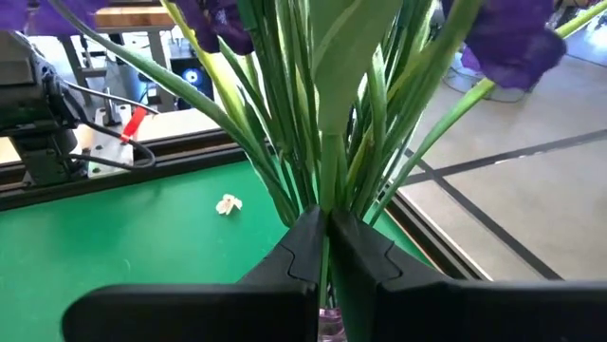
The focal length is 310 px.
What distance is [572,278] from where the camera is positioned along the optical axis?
1313mm

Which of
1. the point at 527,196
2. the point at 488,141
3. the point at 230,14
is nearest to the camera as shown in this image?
the point at 230,14

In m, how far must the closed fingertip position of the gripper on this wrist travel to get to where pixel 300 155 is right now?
0.03

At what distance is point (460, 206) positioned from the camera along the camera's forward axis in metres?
1.65

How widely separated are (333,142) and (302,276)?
52 millimetres

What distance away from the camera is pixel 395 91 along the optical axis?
106 mm

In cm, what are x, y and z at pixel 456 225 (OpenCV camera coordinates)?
(76.8, 28.4, 153.1)

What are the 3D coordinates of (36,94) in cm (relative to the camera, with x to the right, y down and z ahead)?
(-25.5, -7.1, 29.3)

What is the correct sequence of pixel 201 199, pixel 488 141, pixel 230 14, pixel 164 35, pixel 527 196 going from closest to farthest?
1. pixel 230 14
2. pixel 201 199
3. pixel 164 35
4. pixel 527 196
5. pixel 488 141

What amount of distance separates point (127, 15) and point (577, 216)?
2.32 metres

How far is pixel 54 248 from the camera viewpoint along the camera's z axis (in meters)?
0.31

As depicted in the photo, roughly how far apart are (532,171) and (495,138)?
15.68 inches

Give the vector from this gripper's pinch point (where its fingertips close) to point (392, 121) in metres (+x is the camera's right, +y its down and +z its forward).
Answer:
(0.021, -0.035, 0.000)

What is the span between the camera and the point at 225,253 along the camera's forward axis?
31.6cm

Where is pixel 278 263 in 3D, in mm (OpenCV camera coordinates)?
(-5, 20, 65)

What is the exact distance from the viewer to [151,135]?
0.46m

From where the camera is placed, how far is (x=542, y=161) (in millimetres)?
2043

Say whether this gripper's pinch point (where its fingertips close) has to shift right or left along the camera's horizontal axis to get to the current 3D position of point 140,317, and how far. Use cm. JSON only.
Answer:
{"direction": "left", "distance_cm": 2.9}

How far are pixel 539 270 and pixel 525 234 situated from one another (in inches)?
8.22

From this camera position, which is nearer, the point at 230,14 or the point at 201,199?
the point at 230,14

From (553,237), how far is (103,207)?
6.170 ft

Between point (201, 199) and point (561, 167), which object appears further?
point (561, 167)

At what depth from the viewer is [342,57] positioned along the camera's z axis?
0.09m

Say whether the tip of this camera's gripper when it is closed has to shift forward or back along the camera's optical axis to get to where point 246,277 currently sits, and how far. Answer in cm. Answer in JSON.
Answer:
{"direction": "back", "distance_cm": 4.9}

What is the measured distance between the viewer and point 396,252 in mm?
71

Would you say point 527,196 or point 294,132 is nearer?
point 294,132

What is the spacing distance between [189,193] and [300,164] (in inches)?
12.08
